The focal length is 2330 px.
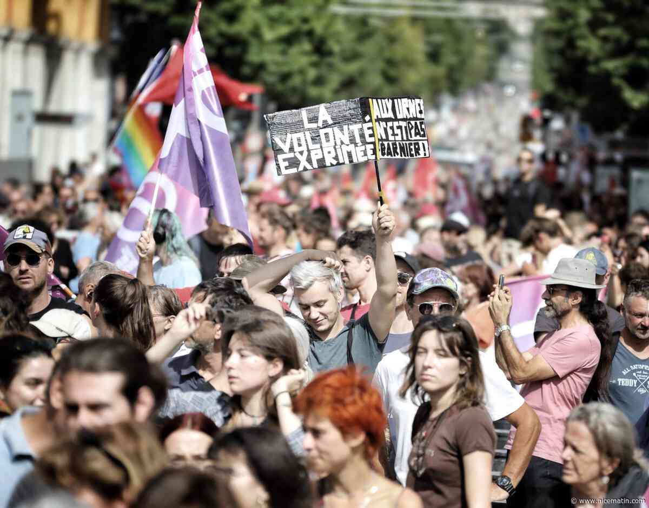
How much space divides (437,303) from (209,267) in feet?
25.4

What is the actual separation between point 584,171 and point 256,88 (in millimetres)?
19934

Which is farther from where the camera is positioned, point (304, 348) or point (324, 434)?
point (304, 348)

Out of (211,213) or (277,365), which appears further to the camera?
(211,213)

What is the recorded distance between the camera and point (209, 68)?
1649 centimetres

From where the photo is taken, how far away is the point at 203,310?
377 inches

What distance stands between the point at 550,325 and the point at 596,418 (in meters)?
4.44

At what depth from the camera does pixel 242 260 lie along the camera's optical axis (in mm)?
13872

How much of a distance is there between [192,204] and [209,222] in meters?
1.11

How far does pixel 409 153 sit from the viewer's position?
43.8ft

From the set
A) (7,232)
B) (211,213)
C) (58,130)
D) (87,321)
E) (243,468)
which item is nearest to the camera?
(243,468)

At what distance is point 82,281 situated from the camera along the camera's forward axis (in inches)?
539

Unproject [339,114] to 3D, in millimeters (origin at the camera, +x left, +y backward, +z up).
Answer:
(-86, -12948, 773)

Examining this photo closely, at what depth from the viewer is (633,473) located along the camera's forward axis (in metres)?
8.86

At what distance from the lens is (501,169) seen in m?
77.6

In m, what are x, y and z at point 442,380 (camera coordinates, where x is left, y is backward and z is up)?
(-0.47, -9.24, -0.50)

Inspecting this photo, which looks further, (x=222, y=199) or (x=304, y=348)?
(x=222, y=199)

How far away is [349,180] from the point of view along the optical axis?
51.0 metres

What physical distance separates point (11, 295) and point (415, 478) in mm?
2123

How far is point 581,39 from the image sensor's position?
221 feet

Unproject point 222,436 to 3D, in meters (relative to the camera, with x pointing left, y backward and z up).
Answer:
(0.34, -7.71, -0.60)

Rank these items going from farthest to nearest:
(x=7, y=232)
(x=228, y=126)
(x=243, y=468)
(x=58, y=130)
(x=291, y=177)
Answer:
1. (x=58, y=130)
2. (x=228, y=126)
3. (x=291, y=177)
4. (x=7, y=232)
5. (x=243, y=468)

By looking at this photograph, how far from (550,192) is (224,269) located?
62.2 feet
